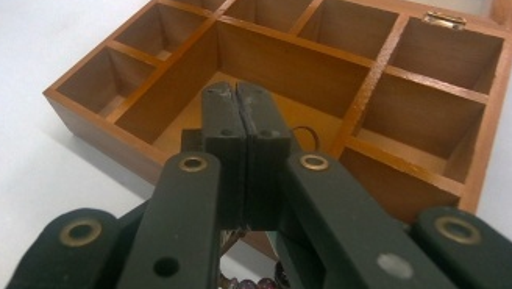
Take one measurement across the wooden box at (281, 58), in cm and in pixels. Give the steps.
True size ≈ 26.4 cm
Endpoints: (112, 35), (504, 90)
Apparent size = √((504 - 112)² + (90 - 35)²) = 396 px
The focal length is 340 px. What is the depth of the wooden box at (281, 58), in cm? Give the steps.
Depth = focal length · true size / apparent size = 340 · 26.4 / 396 = 22.7 cm
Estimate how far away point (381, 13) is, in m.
0.254
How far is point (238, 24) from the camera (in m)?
0.260
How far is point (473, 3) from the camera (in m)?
0.269
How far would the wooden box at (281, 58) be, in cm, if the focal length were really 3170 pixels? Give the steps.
Depth = focal length · true size / apparent size = 3170 · 26.4 / 396 = 211.3 cm
